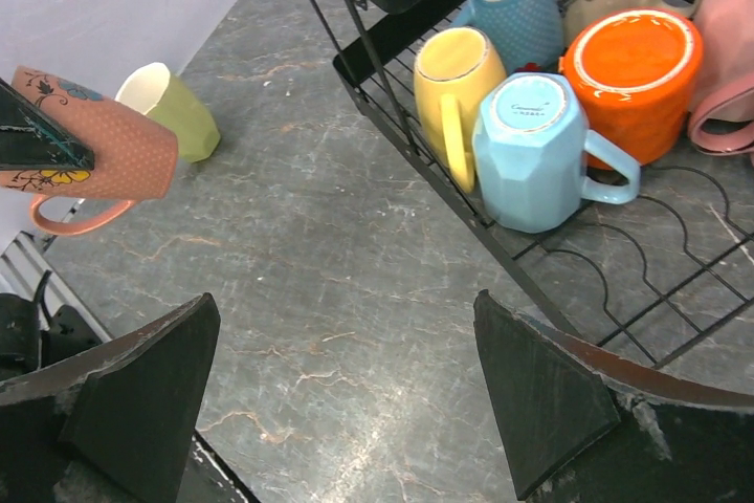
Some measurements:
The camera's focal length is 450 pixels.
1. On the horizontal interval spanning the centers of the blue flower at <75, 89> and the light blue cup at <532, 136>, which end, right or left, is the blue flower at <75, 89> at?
left
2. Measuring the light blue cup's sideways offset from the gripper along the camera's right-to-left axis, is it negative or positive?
negative
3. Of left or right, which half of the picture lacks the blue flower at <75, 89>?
right
